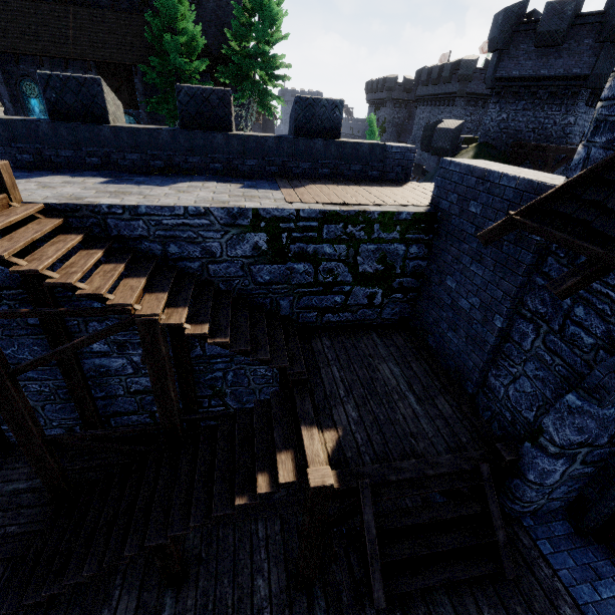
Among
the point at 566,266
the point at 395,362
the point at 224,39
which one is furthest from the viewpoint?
the point at 224,39

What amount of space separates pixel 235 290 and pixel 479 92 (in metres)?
40.1

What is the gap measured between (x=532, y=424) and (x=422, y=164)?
4398 cm

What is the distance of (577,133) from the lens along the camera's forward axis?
1822 centimetres

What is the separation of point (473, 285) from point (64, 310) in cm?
663

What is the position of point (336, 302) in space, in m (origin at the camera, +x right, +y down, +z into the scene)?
(0.69, -0.12, 7.47)

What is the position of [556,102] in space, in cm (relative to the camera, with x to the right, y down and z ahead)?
(1387, -1140, 1759)

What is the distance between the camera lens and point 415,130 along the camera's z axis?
142ft

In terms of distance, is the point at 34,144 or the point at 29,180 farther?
the point at 34,144

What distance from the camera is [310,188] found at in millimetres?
7926

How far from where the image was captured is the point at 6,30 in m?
21.6

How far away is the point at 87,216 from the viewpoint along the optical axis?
5.63 metres

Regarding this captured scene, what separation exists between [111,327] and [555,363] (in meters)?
6.43

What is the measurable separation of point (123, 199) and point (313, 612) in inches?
322

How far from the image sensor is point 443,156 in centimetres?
2251

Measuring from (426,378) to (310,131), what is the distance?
717cm

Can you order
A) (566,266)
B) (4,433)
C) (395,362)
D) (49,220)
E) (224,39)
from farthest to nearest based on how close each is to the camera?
(224,39)
(4,433)
(395,362)
(49,220)
(566,266)

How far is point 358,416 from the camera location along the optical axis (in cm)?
556

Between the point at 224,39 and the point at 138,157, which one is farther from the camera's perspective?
the point at 224,39

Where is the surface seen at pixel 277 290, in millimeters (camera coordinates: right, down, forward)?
(-652, -377, 7040)

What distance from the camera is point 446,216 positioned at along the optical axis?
653 cm

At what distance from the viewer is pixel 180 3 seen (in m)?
19.9
